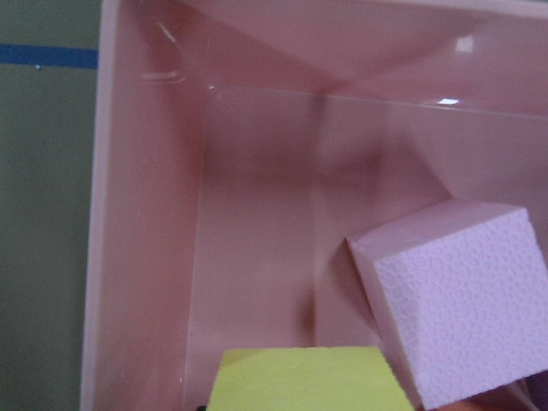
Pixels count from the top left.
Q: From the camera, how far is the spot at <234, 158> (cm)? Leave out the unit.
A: 20.9
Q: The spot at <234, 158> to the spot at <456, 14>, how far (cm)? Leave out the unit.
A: 12.6
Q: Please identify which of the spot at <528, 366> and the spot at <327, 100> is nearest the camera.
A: spot at <528, 366>
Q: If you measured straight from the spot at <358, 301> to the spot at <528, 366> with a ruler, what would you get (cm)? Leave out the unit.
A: 8.3
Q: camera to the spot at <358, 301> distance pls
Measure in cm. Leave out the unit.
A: 21.5
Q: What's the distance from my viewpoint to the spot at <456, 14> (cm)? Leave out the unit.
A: 11.0
